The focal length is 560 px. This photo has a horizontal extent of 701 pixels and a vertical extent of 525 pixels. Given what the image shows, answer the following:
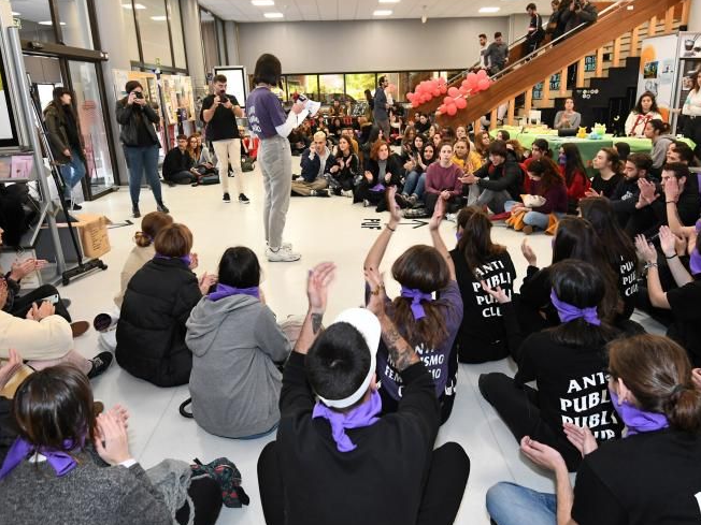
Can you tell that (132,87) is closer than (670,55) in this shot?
Yes

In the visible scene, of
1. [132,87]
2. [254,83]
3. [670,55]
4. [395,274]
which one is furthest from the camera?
[670,55]

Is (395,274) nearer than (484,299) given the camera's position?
Yes

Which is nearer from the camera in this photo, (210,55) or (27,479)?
(27,479)

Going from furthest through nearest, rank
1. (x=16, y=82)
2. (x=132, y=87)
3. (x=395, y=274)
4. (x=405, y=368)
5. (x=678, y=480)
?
(x=132, y=87), (x=16, y=82), (x=395, y=274), (x=405, y=368), (x=678, y=480)

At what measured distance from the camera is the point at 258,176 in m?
10.5

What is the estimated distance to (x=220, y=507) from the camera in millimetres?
2151

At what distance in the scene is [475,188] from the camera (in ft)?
21.4

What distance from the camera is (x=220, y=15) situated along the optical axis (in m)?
16.1

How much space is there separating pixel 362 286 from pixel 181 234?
1909mm

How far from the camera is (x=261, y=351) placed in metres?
2.57

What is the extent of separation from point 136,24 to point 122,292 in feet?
26.8

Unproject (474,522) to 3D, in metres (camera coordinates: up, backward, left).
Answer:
(-0.98, -2.13, -0.47)

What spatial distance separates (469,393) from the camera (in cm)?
297

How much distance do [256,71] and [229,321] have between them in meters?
3.14

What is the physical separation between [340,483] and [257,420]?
1.42 m

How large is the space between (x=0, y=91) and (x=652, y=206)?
496 cm

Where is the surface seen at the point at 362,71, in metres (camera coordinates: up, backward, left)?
(6.42, -18.47, -0.42)

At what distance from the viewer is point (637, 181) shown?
4495 millimetres

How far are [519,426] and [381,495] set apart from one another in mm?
1449

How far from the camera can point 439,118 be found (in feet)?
36.2

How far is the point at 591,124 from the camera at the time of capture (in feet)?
35.3

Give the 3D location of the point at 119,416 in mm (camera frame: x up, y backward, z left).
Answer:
(-409, -1519, 614)
